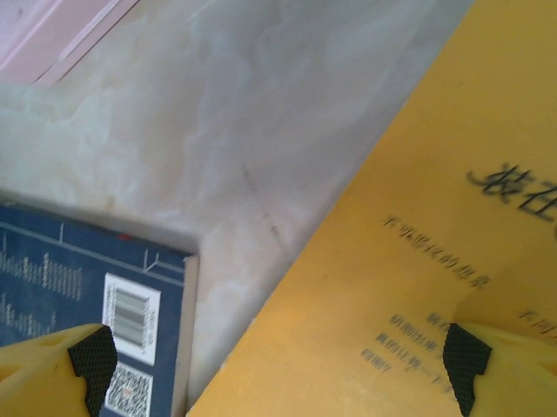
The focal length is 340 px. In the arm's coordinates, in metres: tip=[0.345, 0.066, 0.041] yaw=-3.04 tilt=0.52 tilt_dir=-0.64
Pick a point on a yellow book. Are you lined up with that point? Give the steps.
Yellow book: at (392, 217)
Spot straight below the gripper: (303, 315)
Error right in the picture ≈ 0.027 m
Error up in the picture ≈ 0.033 m
Picture right, in the arm's axes = (cos(yaw), sin(yaw)) = (cos(-3.04), sin(-3.04)) = (-0.995, -0.101)
Picture up, in the arm's axes = (-sin(yaw), cos(yaw)) = (0.101, -0.995)
Move = error right × picture right + error up × picture up = 0.027 × (-0.995, -0.101) + 0.033 × (0.101, -0.995) = (-0.024, -0.036) m
New position = tip + move = (0.345, 0.066) + (-0.024, -0.036) = (0.321, 0.030) m
Length of the move = √((-0.024)² + (-0.036)²) = 0.043 m
Lined up (within 0.02 m)? 0.043 ≥ 0.02, so no
